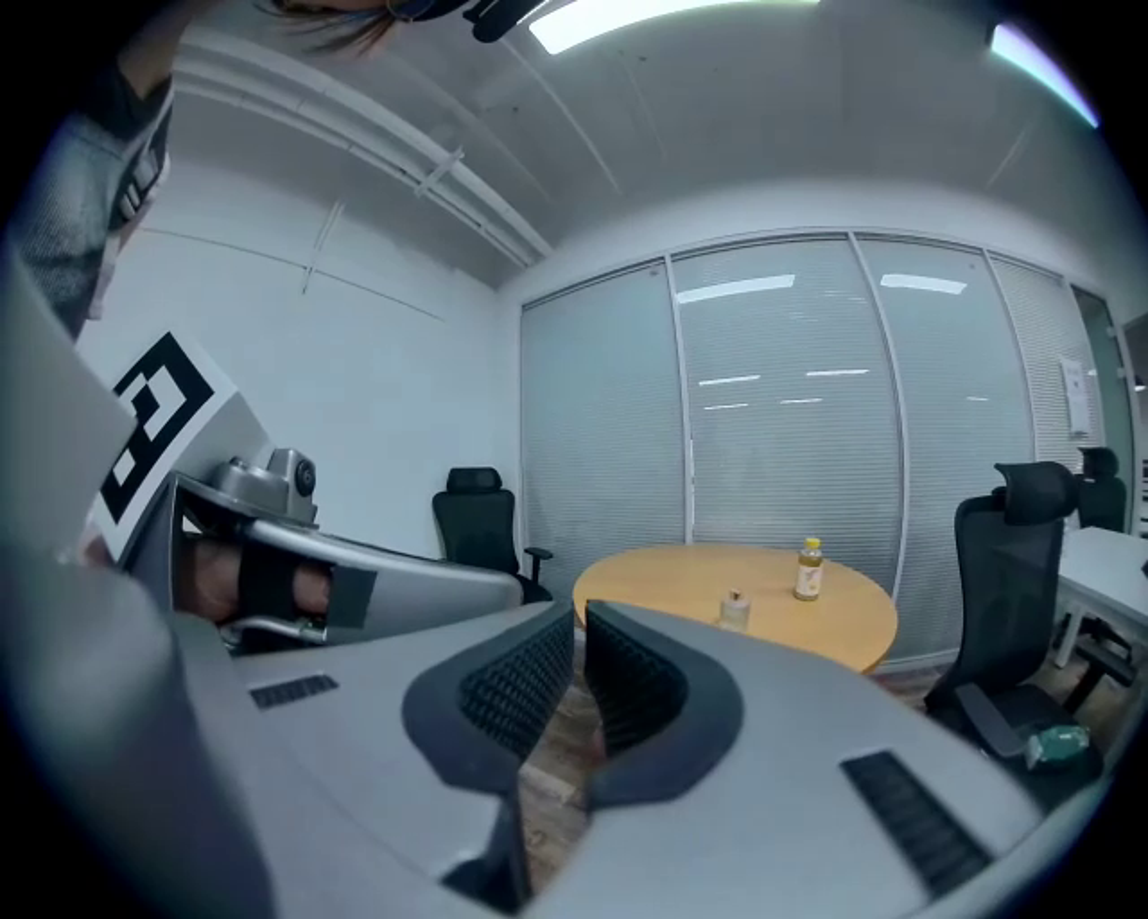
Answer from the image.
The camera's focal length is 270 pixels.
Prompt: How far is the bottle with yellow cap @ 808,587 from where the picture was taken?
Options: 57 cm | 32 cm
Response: 57 cm

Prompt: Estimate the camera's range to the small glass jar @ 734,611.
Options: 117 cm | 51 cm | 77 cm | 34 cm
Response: 51 cm

